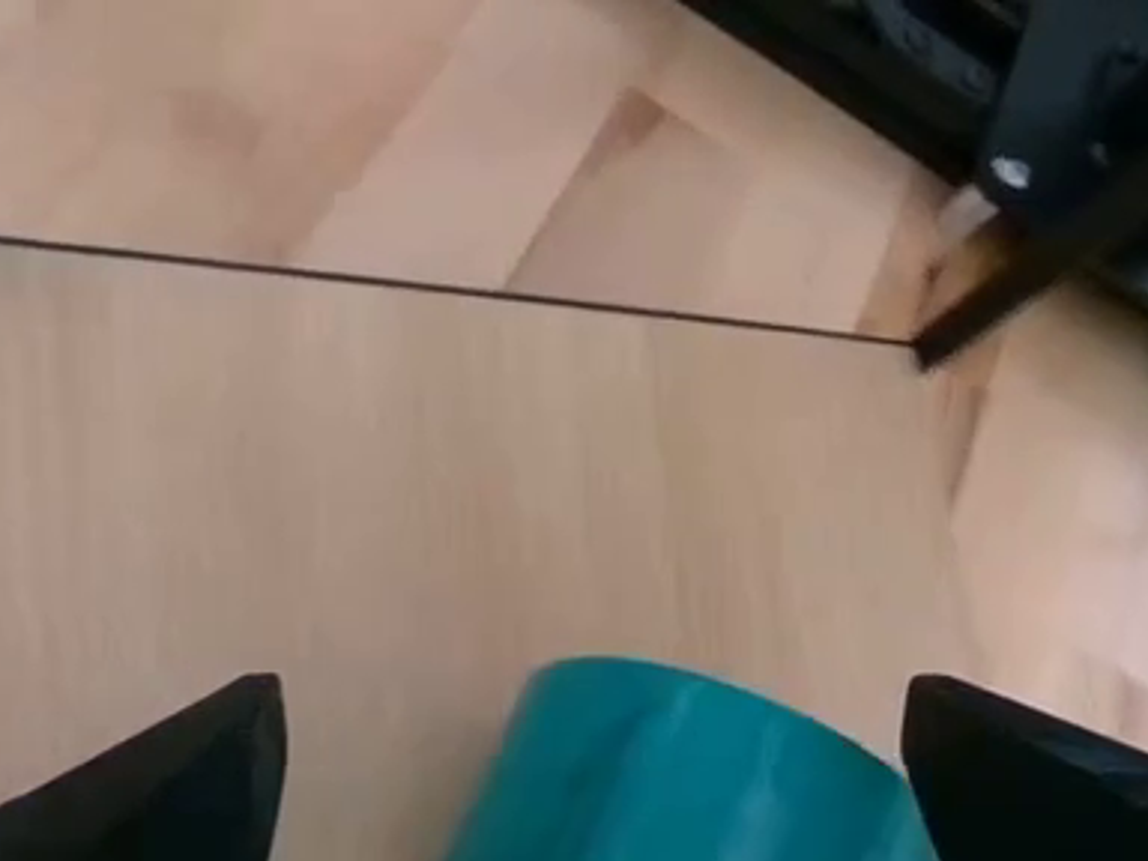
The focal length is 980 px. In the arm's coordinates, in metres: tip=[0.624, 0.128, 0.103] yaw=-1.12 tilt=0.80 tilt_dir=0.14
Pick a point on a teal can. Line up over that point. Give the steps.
Teal can: at (689, 853)
Where the gripper would land: (567, 733)
Error right in the image: about 0.010 m
Error up in the image: about -0.015 m
Image right, in the arm's axes = (cos(yaw), sin(yaw)) = (cos(-1.12), sin(-1.12)) = (0.436, -0.900)
Image up, in the arm's axes = (-sin(yaw), cos(yaw)) = (0.900, 0.436)
Move = error right * image right + error up * image up = 0.010 * (0.436, -0.900) + (-0.015) * (0.900, 0.436) = (-0.009, -0.016) m
Goal = tip + move = (0.624, 0.128) + (-0.009, -0.016) = (0.615, 0.112) m
Length of the move = sqrt((-0.009)^2 + (-0.016)^2) = 0.018 m
Lined up already (within 0.02 m)? 0.018 < 0.02, so yes
